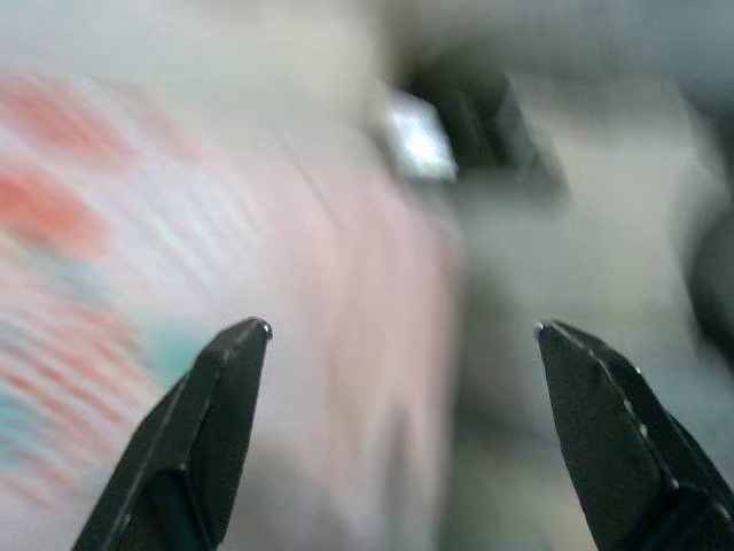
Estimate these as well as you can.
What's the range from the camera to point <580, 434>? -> 0.092 metres
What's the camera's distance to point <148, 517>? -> 0.066 metres
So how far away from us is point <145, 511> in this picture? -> 0.065 metres
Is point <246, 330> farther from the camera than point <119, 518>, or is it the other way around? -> Point <246, 330>
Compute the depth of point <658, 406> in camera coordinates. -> 0.077 metres
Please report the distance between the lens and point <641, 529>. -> 0.070 metres
